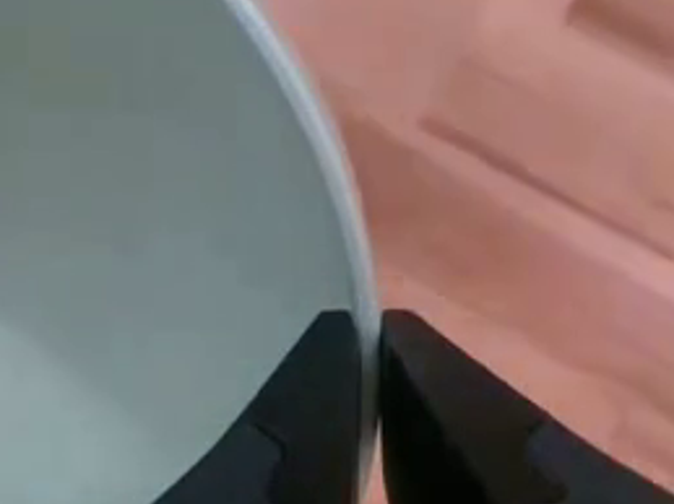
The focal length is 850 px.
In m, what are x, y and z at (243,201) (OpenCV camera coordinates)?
(-0.015, -0.008, 0.133)

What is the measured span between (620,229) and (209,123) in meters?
0.173

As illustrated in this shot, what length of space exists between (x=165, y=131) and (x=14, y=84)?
31 mm

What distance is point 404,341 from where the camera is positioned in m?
0.095

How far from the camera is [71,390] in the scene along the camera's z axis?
0.548ft

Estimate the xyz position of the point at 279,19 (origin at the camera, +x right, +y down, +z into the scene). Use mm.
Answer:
(-19, -77, 276)

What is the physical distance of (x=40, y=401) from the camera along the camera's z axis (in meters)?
0.169

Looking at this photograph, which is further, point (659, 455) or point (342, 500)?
point (659, 455)

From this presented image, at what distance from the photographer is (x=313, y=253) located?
126 millimetres

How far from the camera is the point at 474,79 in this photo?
26.6 centimetres

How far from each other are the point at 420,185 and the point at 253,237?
0.150 meters

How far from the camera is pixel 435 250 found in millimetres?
281

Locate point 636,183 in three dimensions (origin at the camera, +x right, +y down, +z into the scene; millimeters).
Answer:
(90, -21, 261)

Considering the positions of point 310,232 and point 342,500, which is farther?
point 310,232

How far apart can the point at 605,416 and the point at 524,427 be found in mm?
220

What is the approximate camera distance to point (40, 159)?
154 mm

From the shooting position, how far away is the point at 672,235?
0.861 feet

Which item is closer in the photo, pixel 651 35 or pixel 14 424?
pixel 14 424

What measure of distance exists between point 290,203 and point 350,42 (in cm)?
15.9

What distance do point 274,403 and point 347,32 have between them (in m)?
0.211

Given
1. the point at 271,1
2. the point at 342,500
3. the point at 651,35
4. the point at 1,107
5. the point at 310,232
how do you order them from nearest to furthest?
the point at 342,500, the point at 310,232, the point at 1,107, the point at 651,35, the point at 271,1

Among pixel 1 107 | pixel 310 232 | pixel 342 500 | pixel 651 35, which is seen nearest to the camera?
pixel 342 500

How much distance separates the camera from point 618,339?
27.4 centimetres
